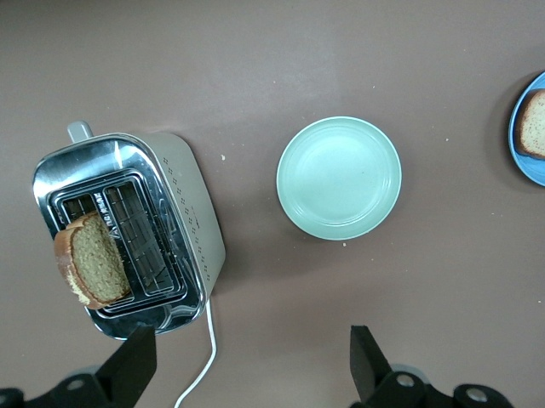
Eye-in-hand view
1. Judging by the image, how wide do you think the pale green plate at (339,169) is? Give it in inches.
About 8 in.
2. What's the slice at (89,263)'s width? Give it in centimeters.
About 7 cm.
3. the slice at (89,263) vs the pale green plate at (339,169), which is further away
The pale green plate.
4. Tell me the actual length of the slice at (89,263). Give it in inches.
About 4 in.
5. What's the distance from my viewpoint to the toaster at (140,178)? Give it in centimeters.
About 36 cm.
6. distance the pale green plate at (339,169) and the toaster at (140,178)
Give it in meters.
About 0.31 m.
